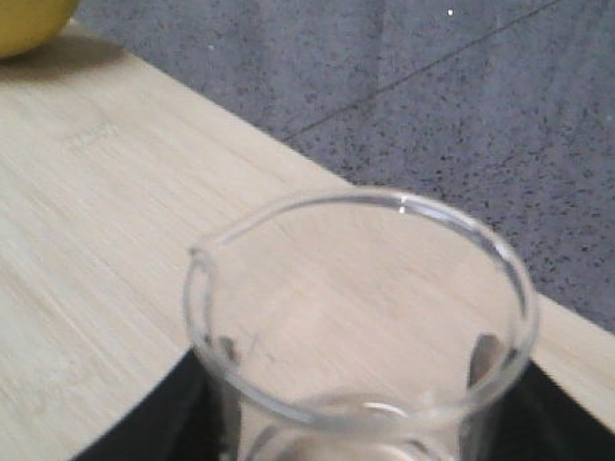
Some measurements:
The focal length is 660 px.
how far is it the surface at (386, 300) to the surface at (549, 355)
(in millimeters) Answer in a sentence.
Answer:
They're about 63 millimeters apart.
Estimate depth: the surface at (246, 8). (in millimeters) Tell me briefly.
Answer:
About 386 millimeters.
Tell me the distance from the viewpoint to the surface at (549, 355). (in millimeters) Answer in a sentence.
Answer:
The camera is 155 millimeters from the surface at (549, 355).
